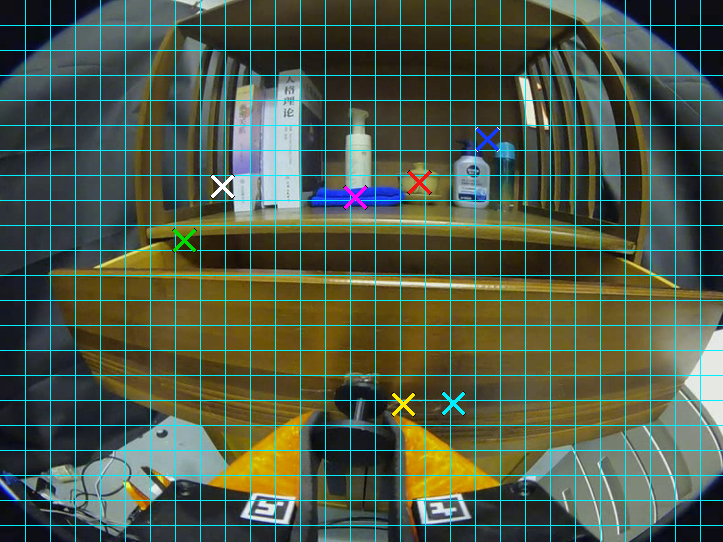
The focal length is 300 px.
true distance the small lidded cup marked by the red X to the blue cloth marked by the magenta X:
0.124 m
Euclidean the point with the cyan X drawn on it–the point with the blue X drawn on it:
0.576 m
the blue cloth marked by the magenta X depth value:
0.424 m
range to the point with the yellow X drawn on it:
0.148 m
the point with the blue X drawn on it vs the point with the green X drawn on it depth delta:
0.207 m
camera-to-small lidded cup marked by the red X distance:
0.475 m
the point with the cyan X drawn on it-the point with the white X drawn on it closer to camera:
the point with the cyan X drawn on it
